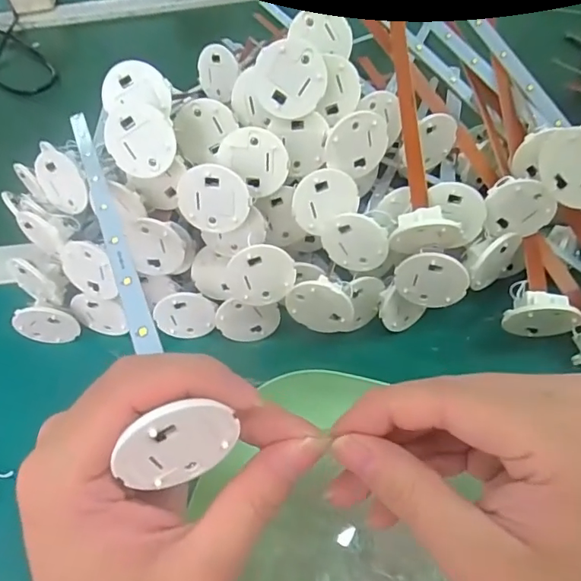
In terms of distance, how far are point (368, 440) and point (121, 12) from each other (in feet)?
2.220

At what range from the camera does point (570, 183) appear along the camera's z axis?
245 millimetres

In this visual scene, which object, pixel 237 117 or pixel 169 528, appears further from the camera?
pixel 237 117

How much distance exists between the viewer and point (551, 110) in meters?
0.342

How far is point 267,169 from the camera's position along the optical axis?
0.276 metres

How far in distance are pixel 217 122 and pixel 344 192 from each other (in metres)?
0.086

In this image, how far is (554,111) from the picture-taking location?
0.341 meters

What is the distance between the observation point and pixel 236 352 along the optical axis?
32.4 centimetres

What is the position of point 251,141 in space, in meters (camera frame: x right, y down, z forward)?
(-0.021, -0.080, 0.268)

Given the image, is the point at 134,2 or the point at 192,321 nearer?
the point at 192,321

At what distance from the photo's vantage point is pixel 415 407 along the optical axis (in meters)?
0.160

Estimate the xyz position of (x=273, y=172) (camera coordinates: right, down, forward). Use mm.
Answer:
(-9, -65, 277)

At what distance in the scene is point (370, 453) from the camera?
0.166m

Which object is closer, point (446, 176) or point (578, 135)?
point (578, 135)

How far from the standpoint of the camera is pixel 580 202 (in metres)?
0.245

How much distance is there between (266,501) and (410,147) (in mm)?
212

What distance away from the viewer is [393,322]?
11.98 inches

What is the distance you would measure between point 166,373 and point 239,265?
131 mm

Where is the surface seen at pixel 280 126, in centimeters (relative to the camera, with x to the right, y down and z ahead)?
(-0.6, -9.2, 28.2)

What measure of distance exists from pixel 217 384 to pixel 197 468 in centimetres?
3.2

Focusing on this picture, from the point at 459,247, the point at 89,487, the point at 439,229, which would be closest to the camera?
the point at 89,487

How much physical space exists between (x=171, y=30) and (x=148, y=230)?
605 millimetres

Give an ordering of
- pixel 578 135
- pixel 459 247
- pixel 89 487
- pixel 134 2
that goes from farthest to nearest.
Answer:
pixel 134 2, pixel 459 247, pixel 578 135, pixel 89 487
